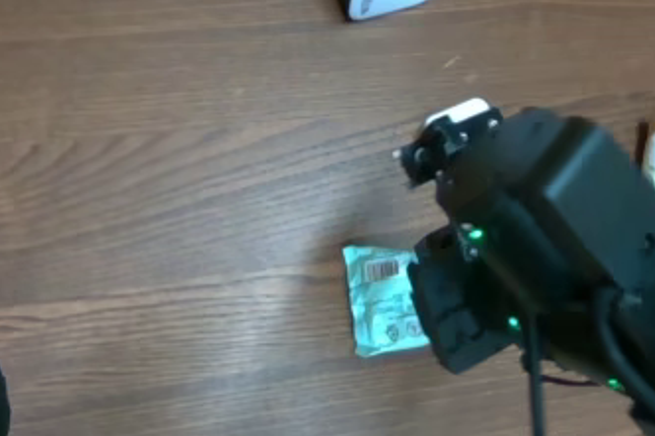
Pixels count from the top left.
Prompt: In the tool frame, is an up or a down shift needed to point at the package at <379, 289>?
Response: down

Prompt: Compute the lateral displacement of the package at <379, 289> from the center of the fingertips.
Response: right 1.4 inches

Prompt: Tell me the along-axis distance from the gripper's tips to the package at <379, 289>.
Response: 12.6 inches

